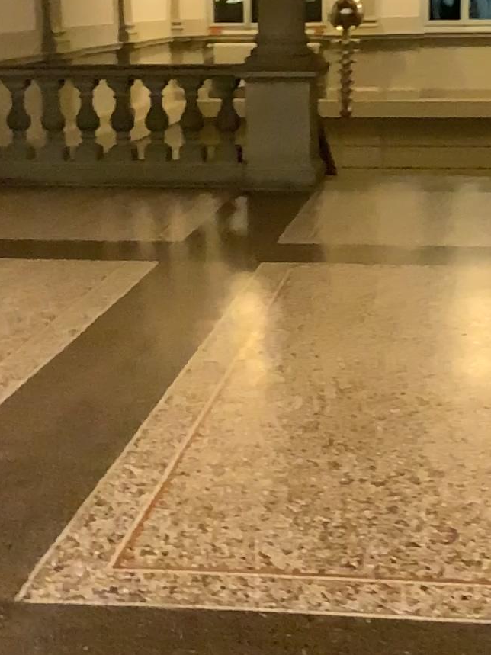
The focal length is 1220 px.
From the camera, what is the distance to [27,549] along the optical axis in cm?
315

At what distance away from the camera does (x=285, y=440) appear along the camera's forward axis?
3.83 metres

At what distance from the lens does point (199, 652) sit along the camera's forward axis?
262 centimetres

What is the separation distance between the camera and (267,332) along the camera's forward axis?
4819 millimetres

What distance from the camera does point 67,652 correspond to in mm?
2641

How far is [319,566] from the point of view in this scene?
3018 millimetres

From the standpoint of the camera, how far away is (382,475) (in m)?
3.56

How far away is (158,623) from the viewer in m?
2.74
